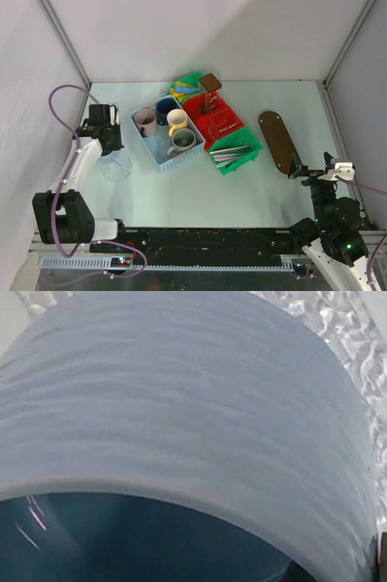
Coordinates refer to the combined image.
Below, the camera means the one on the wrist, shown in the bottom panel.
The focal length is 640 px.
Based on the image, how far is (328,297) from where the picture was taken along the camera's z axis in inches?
9.58

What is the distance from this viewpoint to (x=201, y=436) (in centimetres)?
10.6

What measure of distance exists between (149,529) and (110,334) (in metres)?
0.058

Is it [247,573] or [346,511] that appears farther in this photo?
[247,573]

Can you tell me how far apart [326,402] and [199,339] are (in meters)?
0.029

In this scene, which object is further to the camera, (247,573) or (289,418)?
(247,573)

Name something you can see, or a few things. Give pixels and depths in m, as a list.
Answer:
- pale blue mug (136,421): 0.107 m

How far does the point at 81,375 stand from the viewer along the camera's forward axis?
0.120m

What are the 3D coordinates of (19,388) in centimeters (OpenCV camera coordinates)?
(-2.8, -0.8, 12.2)

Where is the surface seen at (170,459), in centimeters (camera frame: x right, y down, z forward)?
(-0.3, 0.3, 10.2)

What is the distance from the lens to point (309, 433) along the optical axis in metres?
0.119

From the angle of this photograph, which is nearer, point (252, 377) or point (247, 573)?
point (252, 377)

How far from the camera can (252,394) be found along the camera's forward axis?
118 millimetres

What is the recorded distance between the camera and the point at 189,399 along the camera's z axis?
113mm

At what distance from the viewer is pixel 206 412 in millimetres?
111

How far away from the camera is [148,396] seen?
0.112 meters

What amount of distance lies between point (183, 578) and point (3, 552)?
0.136ft
